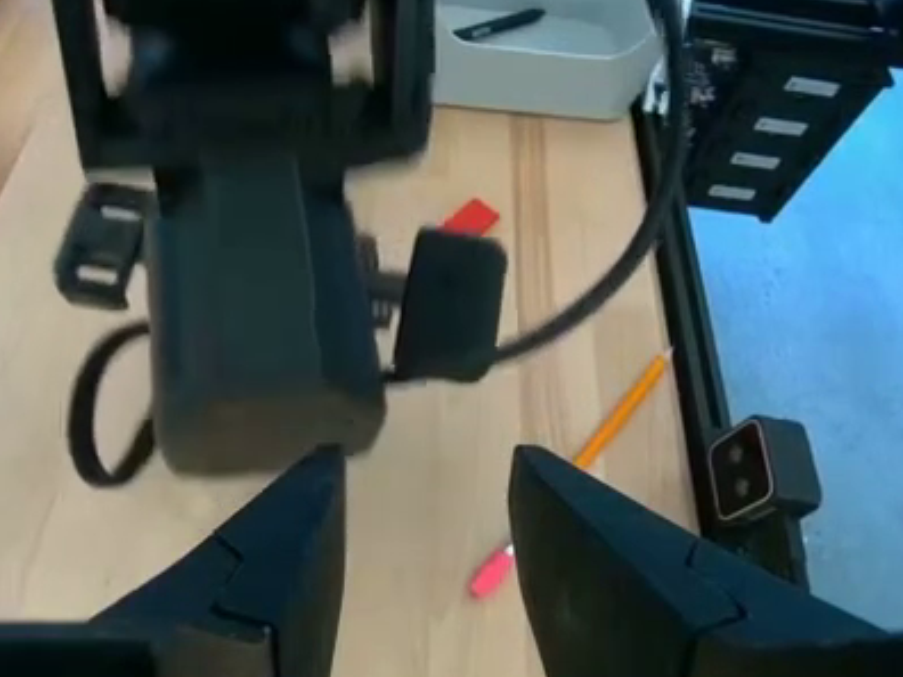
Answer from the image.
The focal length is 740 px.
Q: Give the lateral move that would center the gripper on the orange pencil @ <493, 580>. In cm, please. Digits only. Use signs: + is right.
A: 5.4
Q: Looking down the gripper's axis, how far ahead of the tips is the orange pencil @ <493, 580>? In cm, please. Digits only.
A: 20.5
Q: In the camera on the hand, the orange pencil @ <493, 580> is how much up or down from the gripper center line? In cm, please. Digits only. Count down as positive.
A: 16.7
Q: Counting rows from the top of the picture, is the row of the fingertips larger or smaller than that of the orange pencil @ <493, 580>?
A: smaller
